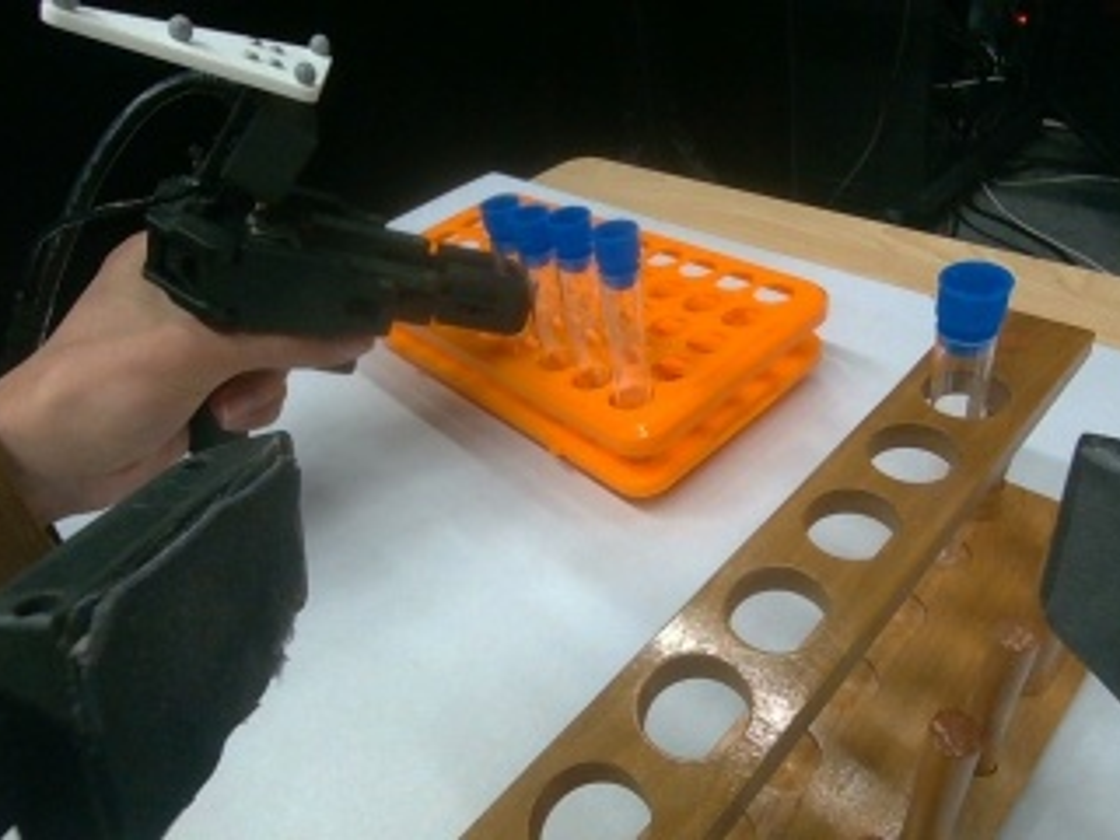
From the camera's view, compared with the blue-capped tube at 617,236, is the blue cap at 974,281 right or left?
right
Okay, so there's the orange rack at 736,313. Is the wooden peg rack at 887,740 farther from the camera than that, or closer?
closer
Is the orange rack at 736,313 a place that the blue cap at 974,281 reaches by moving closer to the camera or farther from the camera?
farther
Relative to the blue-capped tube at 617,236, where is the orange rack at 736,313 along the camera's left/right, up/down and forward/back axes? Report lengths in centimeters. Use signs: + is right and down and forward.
5.5, 1.3, 8.5
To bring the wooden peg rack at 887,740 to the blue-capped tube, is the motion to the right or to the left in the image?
left
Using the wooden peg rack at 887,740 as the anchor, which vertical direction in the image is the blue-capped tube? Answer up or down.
up
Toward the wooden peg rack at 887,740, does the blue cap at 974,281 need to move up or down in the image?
down
